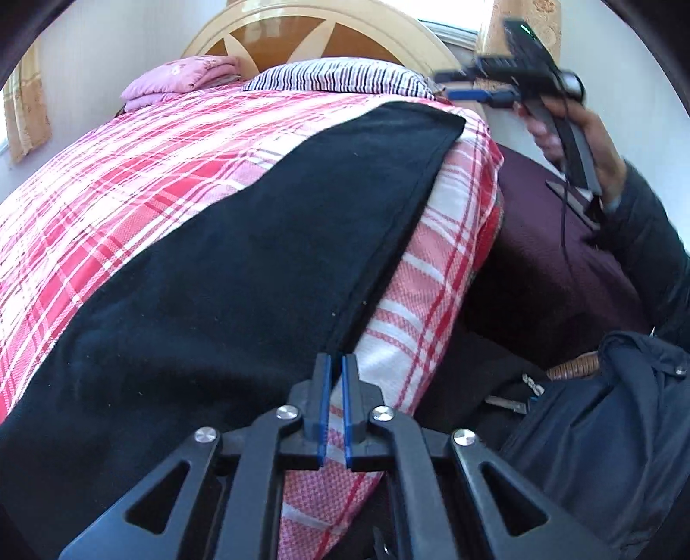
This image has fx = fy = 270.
Question: How much farther into the scene does the surface at 556,374 lie than the surface at 218,454?
Answer: My estimate is 5.7in.

Question: How far away from the viewer does the surface at 528,115 sit?
Answer: Roughly 8.1in.

Question: From the camera, how far is the surface at 361,313?
Answer: Somewhere near 5.5in.

Question: distance from the surface at 485,209 to the surface at 327,378?
Answer: 9.4in or so.

Question: Is the surface at 327,378 less than 5in out from the lens? True or false?
Answer: True

Question: Of the surface at 485,209 and the surface at 118,333, which one is farther from the camera?
Answer: The farther one is the surface at 485,209.

Question: Distance of the surface at 528,115 relative to the surface at 361,313?
Answer: 13.1in or so.

